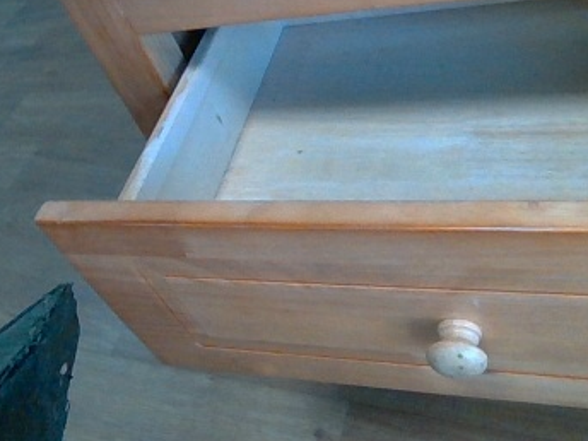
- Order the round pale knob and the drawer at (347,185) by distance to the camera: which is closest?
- The round pale knob
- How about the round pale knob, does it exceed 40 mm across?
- No
